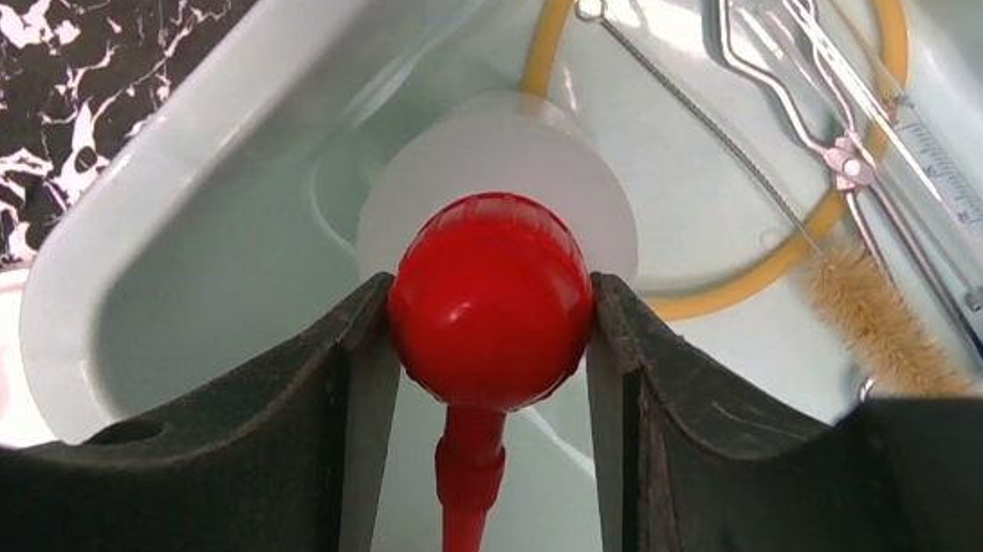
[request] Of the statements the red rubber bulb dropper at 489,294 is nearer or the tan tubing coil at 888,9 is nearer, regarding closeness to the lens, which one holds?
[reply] the red rubber bulb dropper is nearer
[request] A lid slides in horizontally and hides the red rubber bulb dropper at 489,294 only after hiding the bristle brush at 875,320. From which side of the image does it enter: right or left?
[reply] right
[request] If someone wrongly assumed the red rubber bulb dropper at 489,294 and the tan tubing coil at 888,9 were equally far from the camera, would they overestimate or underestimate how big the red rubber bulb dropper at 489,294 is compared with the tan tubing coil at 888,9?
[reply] overestimate
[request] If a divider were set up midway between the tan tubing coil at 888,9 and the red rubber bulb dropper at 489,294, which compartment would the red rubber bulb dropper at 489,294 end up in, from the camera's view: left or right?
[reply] left
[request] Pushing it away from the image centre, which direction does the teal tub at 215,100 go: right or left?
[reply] left
